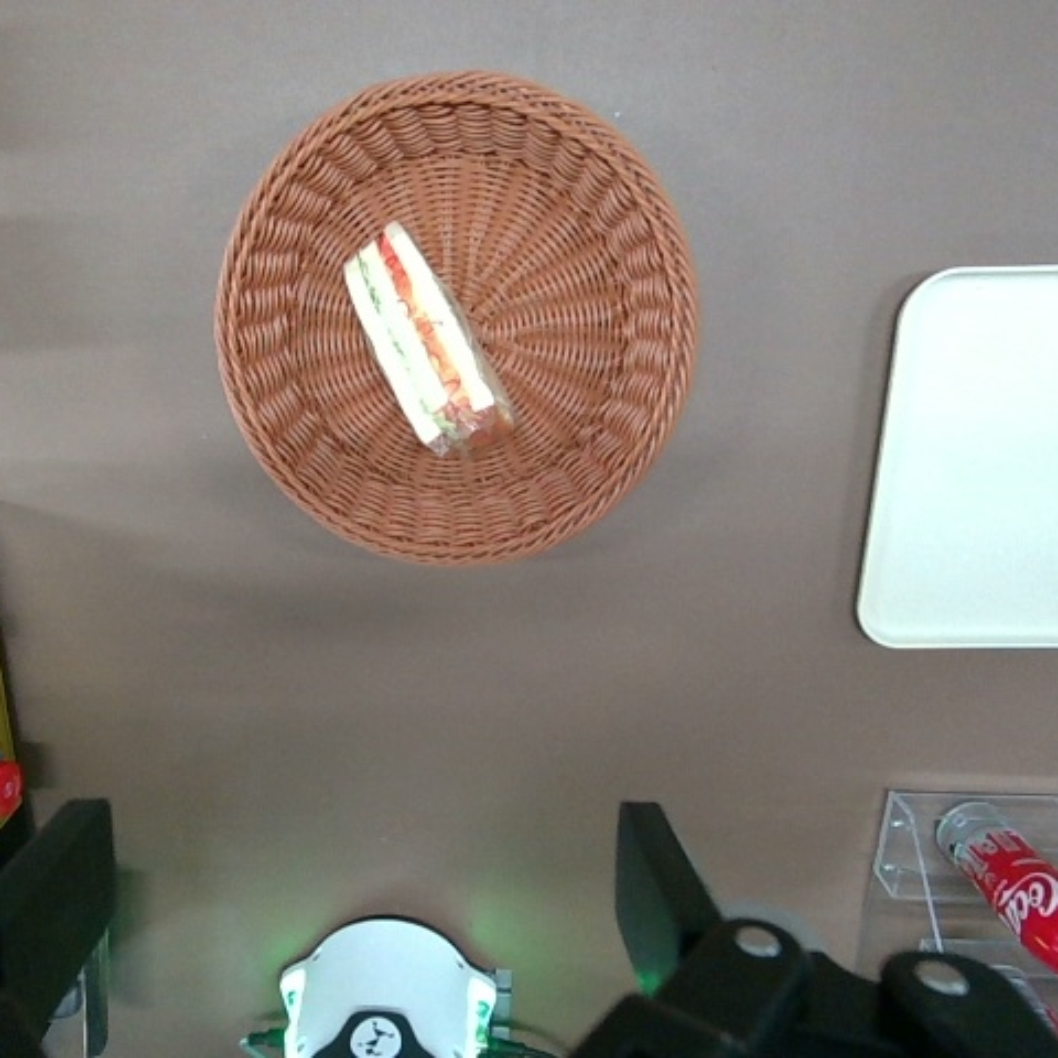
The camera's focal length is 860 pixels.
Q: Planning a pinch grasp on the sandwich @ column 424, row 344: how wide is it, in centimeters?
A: My estimate is 5.4 centimeters.
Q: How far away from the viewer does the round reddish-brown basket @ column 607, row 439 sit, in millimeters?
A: 561 millimeters.
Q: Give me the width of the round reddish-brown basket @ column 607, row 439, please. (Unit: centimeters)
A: About 29.3 centimeters, judging by the image.
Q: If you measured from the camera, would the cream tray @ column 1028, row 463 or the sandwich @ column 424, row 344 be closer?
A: The sandwich.
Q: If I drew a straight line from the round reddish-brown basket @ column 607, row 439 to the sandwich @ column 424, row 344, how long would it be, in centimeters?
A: Close to 15.0 centimeters.
